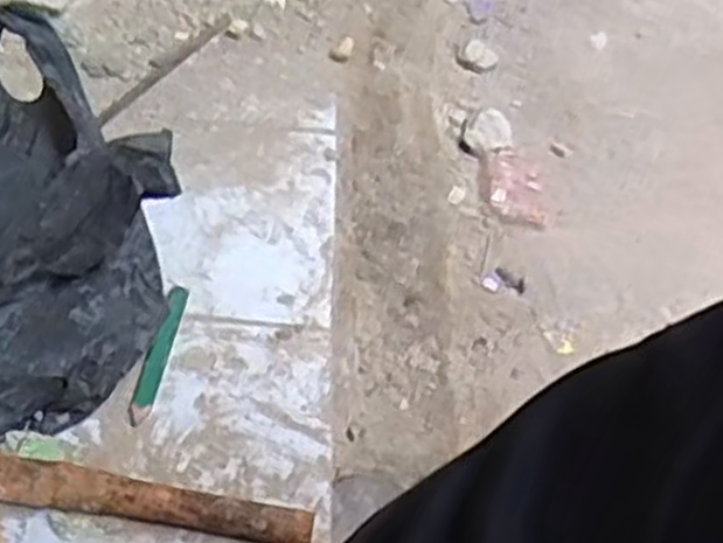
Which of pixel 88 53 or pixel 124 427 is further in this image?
pixel 88 53

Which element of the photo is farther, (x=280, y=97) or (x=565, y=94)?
(x=565, y=94)

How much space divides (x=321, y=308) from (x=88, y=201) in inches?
7.53

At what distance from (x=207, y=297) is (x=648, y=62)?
0.67 m

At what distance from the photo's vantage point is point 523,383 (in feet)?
2.54

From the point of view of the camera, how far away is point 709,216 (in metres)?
0.95

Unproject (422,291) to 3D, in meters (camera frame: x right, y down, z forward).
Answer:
(0.046, 0.017, 0.732)

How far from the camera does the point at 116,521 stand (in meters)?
0.51

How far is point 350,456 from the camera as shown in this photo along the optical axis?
1.867 ft

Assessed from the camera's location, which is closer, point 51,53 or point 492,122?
point 51,53

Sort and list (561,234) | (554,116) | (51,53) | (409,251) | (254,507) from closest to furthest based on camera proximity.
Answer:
(254,507) < (51,53) < (409,251) < (561,234) < (554,116)

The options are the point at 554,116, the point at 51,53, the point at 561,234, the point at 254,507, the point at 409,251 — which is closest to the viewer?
the point at 254,507

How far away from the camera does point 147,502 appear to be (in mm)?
502

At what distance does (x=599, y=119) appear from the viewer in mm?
1015

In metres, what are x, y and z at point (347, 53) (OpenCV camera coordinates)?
(-0.015, -0.186, 0.819)

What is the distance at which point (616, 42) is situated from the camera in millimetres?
1115

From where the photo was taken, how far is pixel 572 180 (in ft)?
3.11

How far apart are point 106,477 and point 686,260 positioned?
1.988 feet

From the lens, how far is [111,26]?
2.633ft

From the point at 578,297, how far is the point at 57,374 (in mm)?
494

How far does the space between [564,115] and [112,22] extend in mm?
475

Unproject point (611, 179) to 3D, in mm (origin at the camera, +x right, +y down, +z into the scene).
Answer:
(241, -87, 963)

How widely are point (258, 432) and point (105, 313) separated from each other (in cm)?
12.2
